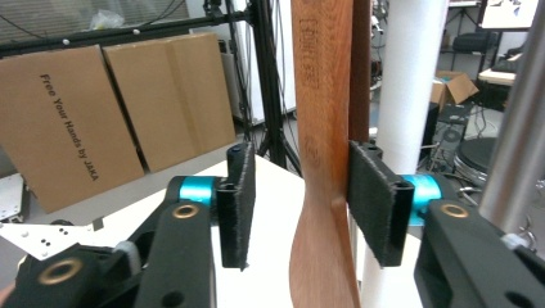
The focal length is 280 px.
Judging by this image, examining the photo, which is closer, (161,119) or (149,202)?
(149,202)

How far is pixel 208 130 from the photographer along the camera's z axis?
7.409 ft

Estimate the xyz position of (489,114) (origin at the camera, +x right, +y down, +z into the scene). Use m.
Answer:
(1.792, -0.319, 2.296)

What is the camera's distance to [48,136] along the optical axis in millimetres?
1662

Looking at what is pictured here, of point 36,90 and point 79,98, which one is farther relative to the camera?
point 79,98

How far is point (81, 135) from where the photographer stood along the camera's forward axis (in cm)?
176.4

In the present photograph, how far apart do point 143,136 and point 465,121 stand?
2040mm

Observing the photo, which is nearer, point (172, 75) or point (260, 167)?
point (260, 167)

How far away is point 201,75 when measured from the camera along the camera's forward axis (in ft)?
6.812

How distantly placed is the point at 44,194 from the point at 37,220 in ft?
0.563

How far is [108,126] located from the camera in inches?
72.78

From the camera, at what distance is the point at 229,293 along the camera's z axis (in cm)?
43.8

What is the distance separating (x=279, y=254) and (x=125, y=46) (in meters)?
1.800

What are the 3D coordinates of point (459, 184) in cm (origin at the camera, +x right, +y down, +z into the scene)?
(104.3, 17.3, 155.0)

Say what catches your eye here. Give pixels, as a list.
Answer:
- spatula (321, 128)

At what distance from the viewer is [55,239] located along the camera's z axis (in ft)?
1.106

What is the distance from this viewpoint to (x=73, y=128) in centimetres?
172.7

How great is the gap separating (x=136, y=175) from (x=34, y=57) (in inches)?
36.48
